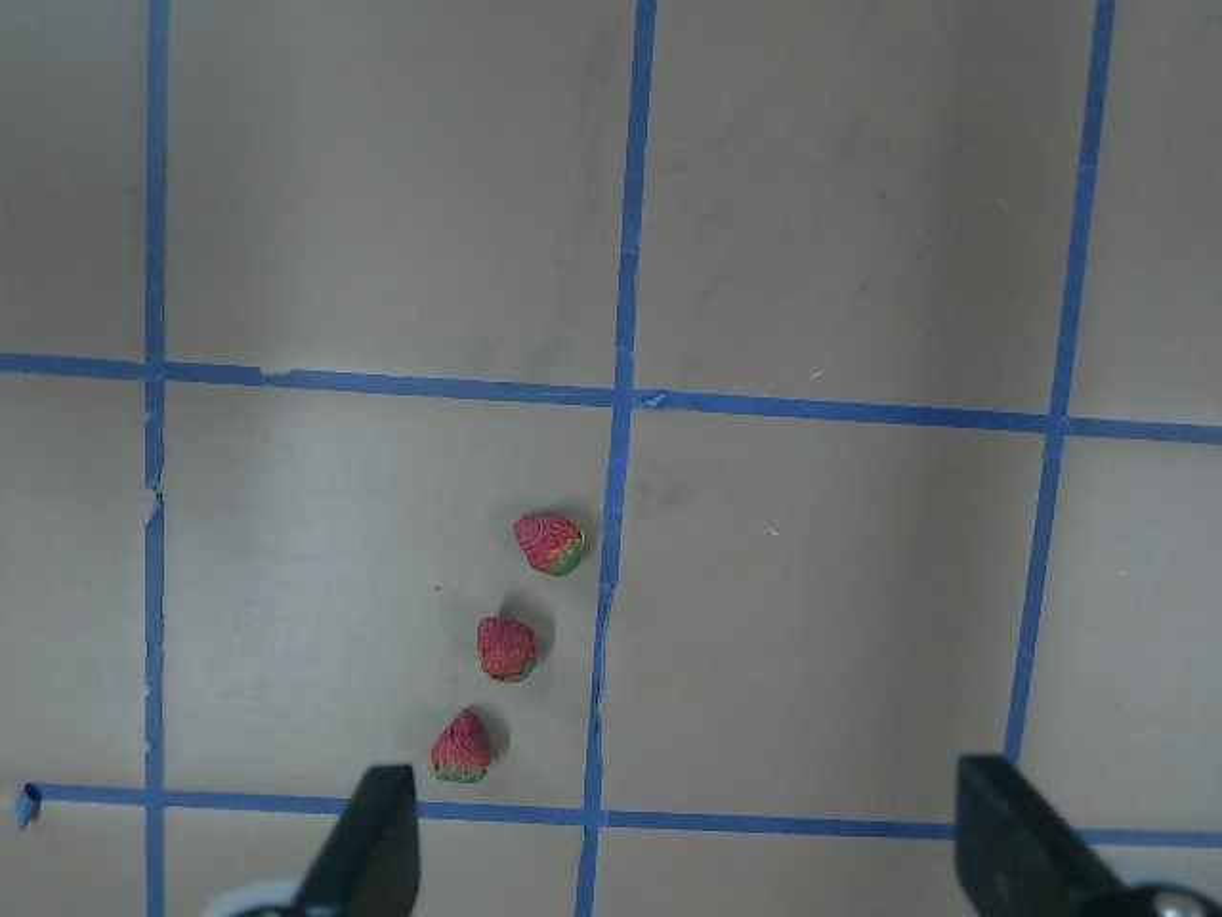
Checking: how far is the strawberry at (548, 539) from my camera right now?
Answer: 453 millimeters
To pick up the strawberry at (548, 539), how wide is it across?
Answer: 32 millimeters
